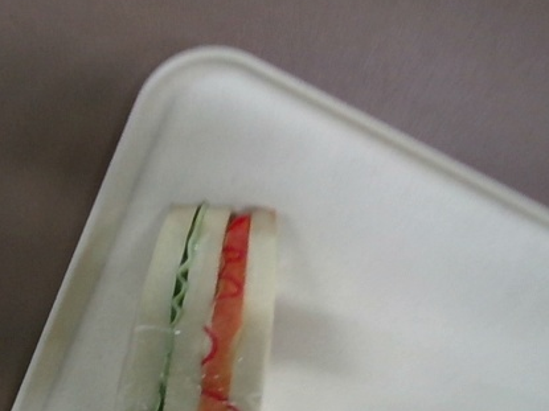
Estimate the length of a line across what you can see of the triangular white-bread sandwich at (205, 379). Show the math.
Physical size ≈ 5.2 cm
Edges: (124, 368), (264, 388)
Size in pixels = √((264 − 124)² + (388 − 368)²) = 141 px
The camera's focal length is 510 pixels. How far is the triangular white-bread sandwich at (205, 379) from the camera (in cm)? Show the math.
Distance = focal length × physical size / size in pixels = 510 × 5.2 / 141 = 18.8 cm
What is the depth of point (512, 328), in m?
0.250
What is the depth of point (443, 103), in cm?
22.3
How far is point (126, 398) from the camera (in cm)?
17.8
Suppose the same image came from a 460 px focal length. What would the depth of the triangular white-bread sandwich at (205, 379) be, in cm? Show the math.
Distance = focal length × physical size / size in pixels = 460 × 5.2 / 141 = 17.0 cm
